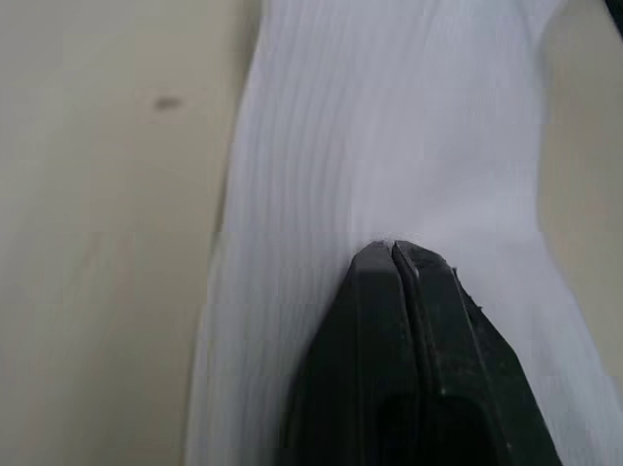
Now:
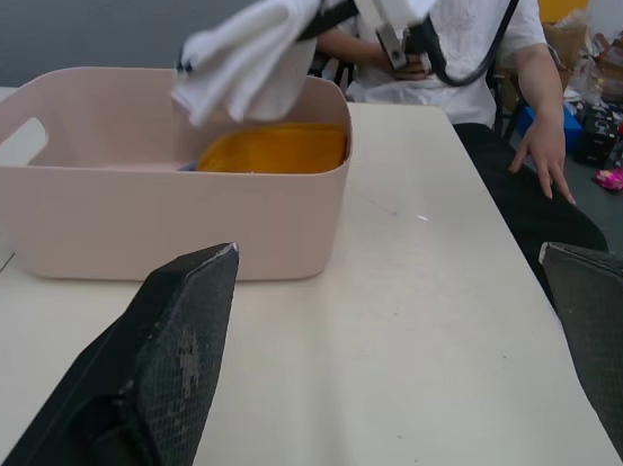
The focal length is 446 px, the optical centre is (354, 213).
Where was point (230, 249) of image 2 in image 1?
on the gripper
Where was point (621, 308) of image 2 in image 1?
on the gripper
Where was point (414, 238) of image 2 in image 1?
out of view
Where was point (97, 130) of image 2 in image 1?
out of view
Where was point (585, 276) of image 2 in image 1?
on the gripper
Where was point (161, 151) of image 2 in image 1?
out of view
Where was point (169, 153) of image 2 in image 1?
out of view
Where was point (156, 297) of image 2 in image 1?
on the gripper
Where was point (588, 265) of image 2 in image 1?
on the gripper
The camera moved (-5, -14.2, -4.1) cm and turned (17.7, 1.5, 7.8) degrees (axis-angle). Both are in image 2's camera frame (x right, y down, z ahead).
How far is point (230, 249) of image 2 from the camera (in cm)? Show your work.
Match in image 1: it moves with the camera, so can't triangulate
Estimated depth ≈ 9.5 cm
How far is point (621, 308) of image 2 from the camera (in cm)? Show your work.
Match in image 1: it moves with the camera, so can't triangulate
Estimated depth ≈ 7.2 cm
